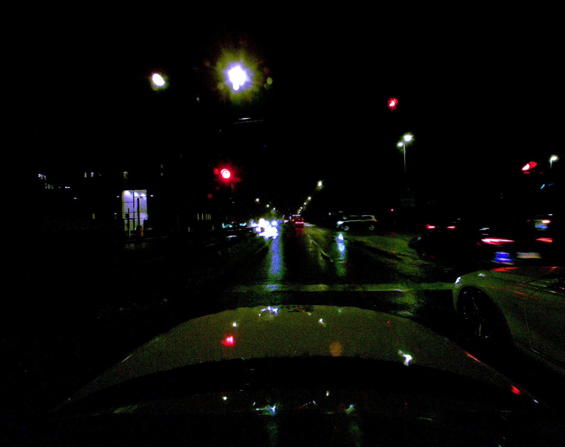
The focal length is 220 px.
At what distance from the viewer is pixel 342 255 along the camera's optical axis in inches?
380

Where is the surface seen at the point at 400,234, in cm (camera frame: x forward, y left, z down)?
(1944, -1047, 94)

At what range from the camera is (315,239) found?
55.9ft

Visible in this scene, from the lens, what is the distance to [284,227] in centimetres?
4245

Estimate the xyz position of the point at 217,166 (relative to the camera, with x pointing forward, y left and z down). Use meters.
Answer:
(8.94, 2.53, -2.21)

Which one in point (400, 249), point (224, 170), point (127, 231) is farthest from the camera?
point (127, 231)

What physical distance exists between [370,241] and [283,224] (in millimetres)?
28387

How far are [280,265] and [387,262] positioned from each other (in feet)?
12.5

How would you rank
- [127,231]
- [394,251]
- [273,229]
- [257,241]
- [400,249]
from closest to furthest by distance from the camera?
[394,251]
[400,249]
[257,241]
[127,231]
[273,229]

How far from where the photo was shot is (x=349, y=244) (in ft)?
43.2

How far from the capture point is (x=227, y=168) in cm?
895

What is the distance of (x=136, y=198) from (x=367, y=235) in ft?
91.8

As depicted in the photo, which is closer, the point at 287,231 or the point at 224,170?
the point at 224,170

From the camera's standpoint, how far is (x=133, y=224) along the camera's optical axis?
35445mm

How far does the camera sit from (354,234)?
831 inches

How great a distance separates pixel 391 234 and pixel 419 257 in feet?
36.9

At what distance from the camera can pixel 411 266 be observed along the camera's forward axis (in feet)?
23.0

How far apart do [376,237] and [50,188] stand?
1765cm

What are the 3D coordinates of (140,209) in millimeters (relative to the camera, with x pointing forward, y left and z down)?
(29500, 17982, -1777)

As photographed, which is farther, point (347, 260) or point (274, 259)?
point (274, 259)

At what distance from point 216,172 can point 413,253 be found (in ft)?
29.3

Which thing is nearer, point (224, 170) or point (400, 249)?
point (224, 170)

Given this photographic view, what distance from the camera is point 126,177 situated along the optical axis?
145 feet
